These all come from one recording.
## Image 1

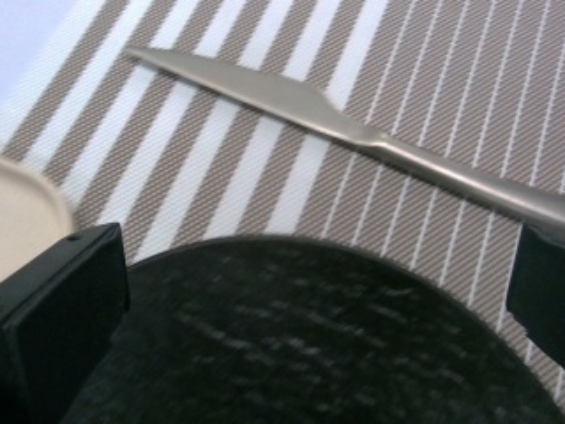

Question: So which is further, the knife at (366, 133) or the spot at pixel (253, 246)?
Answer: The knife at (366, 133)

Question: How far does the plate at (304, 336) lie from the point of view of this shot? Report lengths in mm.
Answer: ~133 mm

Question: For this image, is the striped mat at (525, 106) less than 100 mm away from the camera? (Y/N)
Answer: N

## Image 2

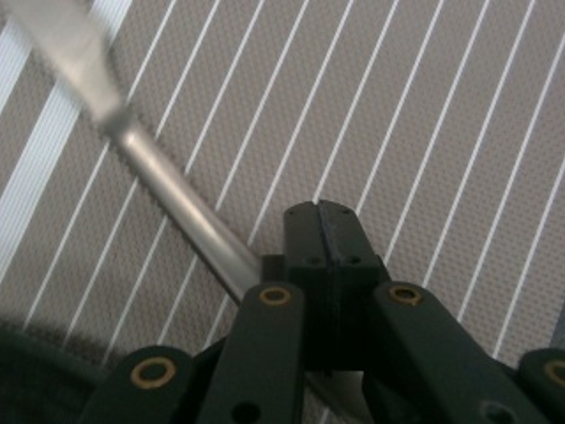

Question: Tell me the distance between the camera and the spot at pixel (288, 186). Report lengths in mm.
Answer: ~114 mm

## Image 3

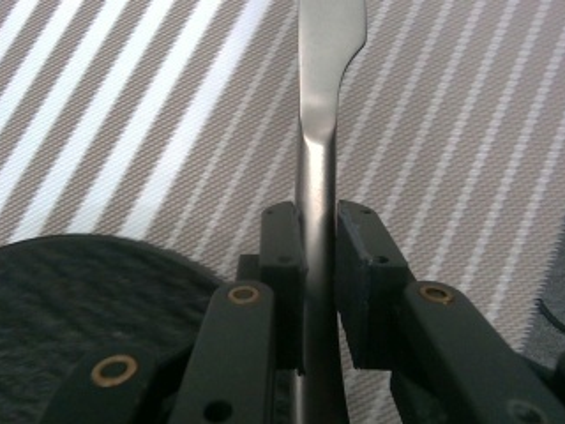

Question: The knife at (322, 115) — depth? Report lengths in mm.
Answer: ~101 mm

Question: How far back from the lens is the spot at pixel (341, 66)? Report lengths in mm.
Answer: ~101 mm

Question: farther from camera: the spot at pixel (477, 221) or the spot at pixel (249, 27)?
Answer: The spot at pixel (249, 27)

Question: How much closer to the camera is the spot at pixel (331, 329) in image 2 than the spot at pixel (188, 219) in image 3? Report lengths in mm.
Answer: 87 mm

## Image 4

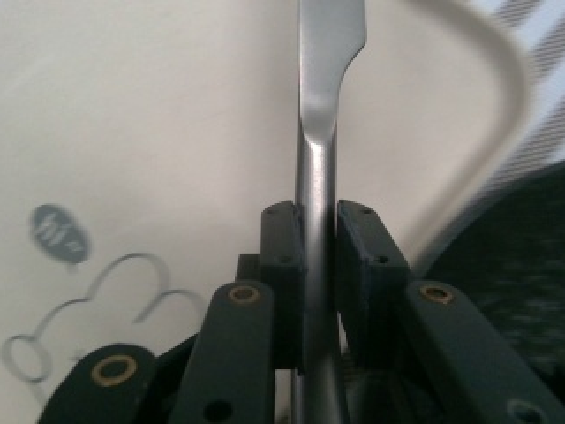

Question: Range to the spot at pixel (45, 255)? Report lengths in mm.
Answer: ~160 mm

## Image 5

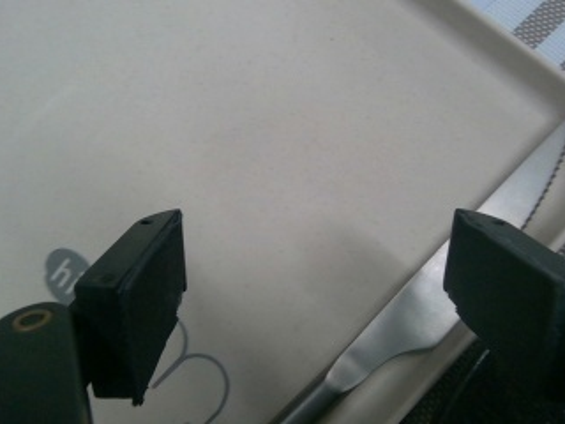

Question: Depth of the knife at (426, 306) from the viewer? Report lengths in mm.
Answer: ~135 mm

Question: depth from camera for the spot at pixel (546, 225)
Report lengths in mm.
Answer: ~134 mm

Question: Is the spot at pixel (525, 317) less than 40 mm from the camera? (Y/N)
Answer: N

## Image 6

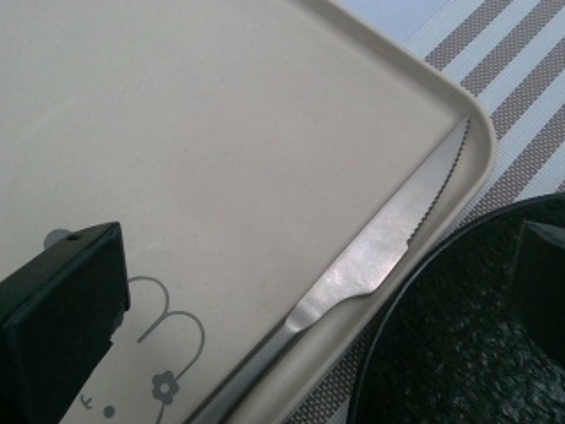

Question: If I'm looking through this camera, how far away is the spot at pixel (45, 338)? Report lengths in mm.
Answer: ~62 mm

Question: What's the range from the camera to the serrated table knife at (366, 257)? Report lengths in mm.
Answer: ~167 mm

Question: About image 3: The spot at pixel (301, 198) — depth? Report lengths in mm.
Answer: ~102 mm

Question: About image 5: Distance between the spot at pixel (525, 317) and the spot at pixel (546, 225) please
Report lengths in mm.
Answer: ~81 mm

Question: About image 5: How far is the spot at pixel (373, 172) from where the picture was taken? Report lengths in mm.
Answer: ~148 mm

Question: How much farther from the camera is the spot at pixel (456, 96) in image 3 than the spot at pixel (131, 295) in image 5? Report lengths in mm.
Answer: 99 mm

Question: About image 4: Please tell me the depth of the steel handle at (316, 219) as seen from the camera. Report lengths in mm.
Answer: ~98 mm

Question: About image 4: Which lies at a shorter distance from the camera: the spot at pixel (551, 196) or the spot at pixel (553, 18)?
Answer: The spot at pixel (551, 196)

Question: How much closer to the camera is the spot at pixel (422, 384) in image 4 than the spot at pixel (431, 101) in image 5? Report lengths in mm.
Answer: 88 mm

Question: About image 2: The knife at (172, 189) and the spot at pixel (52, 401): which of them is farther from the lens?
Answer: The knife at (172, 189)

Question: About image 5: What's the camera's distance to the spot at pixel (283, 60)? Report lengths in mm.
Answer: ~160 mm

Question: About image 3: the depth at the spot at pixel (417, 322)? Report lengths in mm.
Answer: ~65 mm

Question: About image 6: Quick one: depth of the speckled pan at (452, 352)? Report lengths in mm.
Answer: ~142 mm

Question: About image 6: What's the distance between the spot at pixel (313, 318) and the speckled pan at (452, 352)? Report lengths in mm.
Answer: ~54 mm

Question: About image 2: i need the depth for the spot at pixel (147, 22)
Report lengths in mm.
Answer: ~118 mm

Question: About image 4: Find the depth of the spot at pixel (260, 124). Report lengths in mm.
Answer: ~164 mm

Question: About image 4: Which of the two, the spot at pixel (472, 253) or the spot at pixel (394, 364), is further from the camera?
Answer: The spot at pixel (472, 253)

